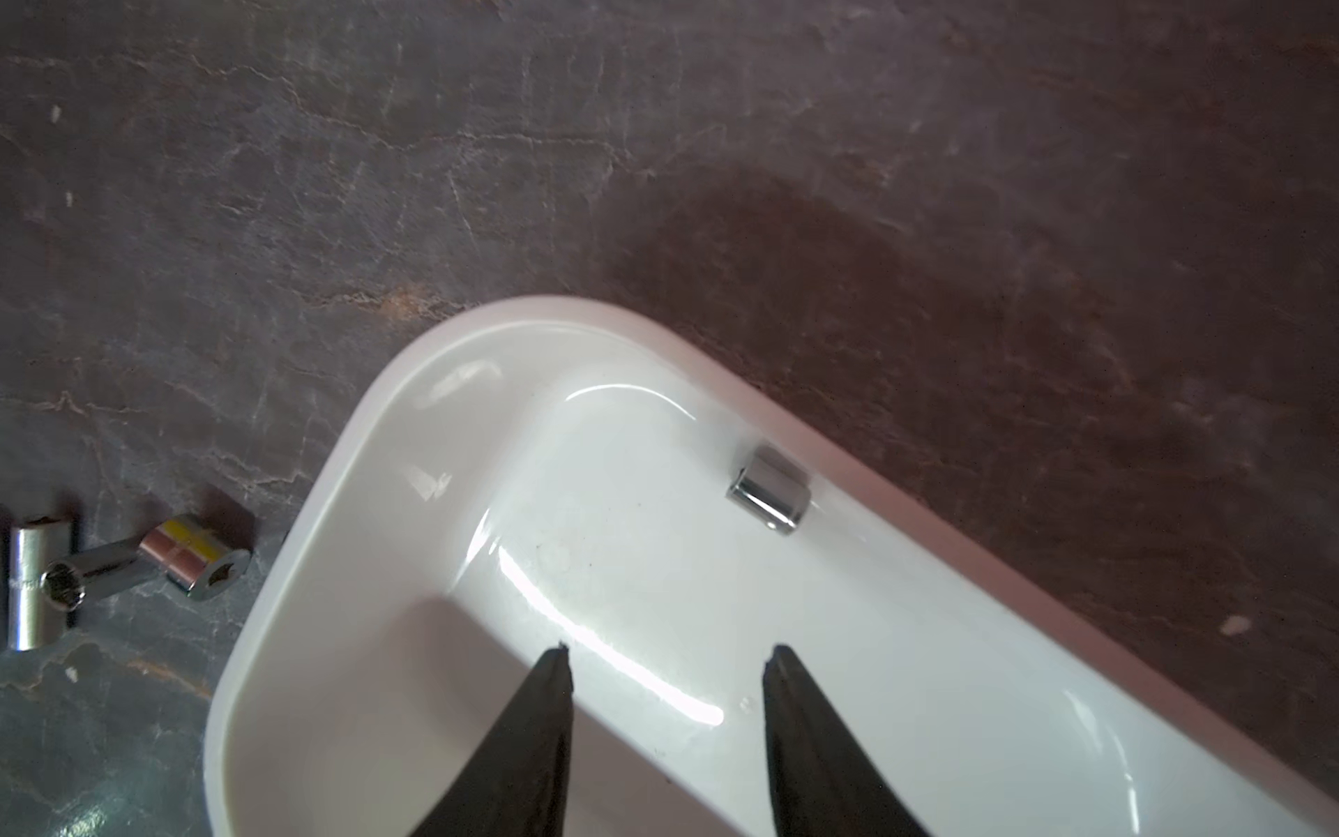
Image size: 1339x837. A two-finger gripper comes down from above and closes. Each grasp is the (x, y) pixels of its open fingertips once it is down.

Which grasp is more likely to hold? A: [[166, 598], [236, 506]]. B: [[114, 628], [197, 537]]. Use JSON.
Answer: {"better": "A", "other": "finger_hits_object"}

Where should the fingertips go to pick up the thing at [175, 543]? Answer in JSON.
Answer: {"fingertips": [[180, 485], [222, 624]]}

